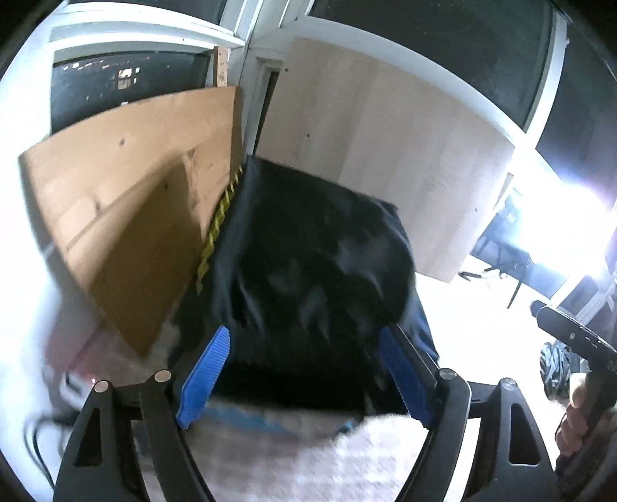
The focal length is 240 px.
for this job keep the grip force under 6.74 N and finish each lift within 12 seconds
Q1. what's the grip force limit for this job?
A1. 6.74 N

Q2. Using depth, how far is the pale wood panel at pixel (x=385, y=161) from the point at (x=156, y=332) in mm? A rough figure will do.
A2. 472 mm

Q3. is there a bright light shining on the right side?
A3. yes, there's a strong glare there

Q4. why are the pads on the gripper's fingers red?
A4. they're not red, they're blue

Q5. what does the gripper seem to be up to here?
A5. it looks like it's handling a large piece of dark fabric.

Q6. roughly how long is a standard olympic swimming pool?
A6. 50 metres

